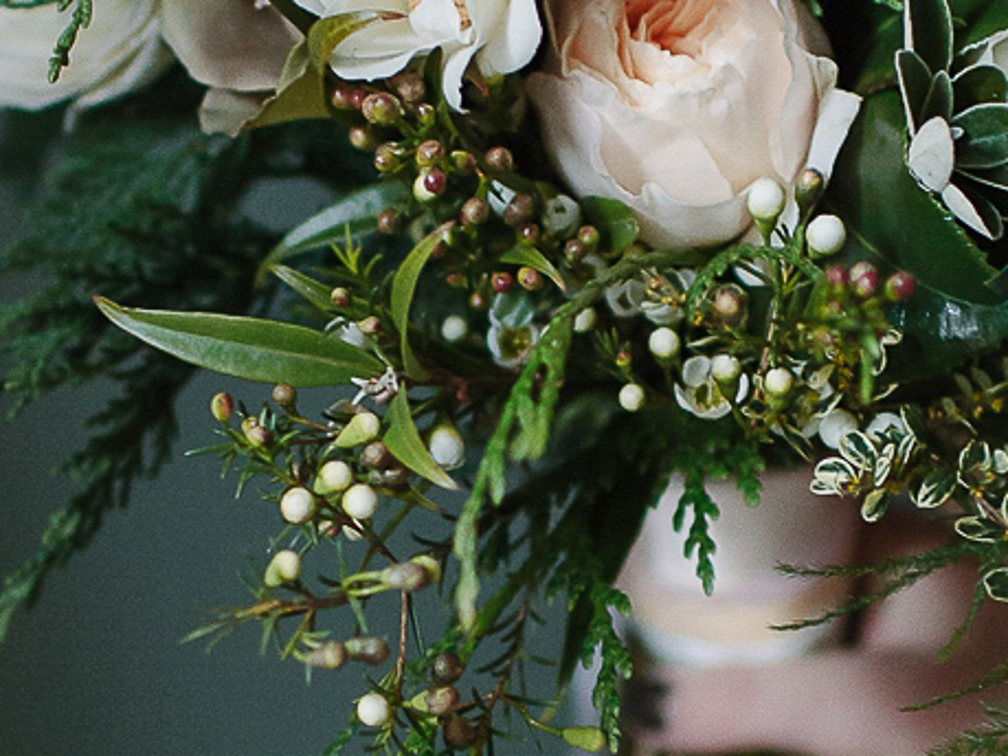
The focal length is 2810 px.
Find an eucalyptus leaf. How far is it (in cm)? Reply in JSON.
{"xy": [244, 343], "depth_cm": 60.3}
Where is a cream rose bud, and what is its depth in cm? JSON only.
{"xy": [688, 86], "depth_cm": 59.6}
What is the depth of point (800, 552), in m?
0.746
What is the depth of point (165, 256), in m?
0.743
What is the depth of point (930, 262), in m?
0.605
